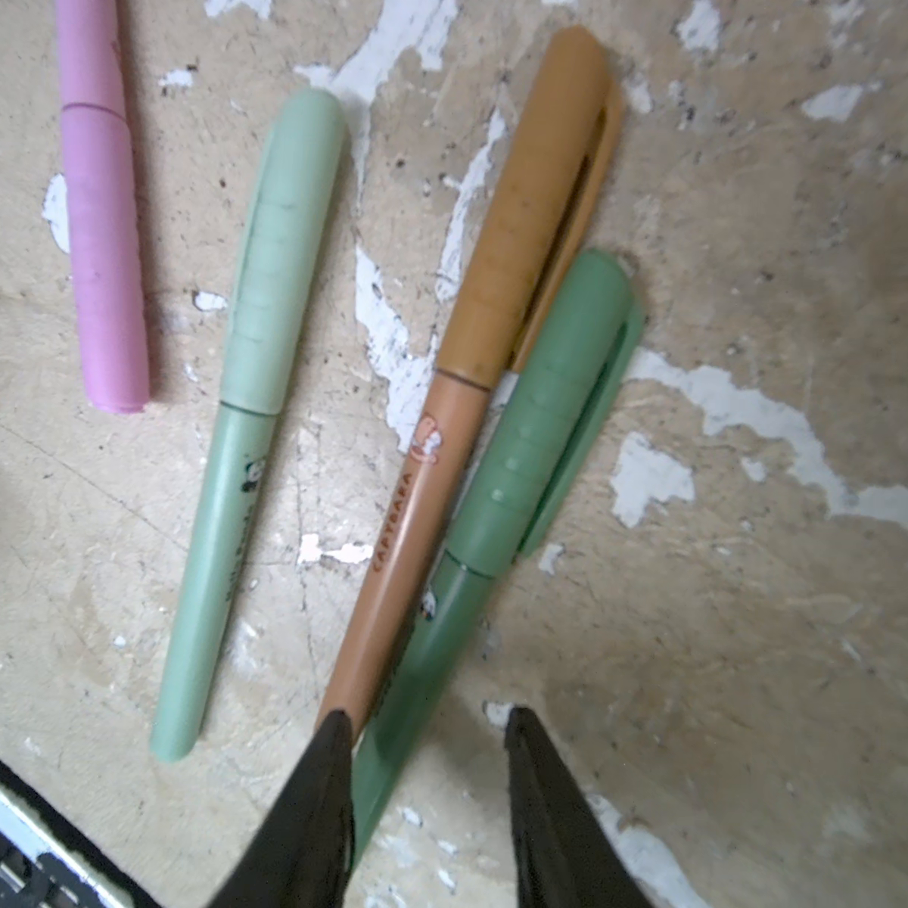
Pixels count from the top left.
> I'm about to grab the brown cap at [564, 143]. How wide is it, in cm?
1.8
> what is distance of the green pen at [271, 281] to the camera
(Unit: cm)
9.9
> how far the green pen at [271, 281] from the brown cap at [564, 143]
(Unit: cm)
5.8
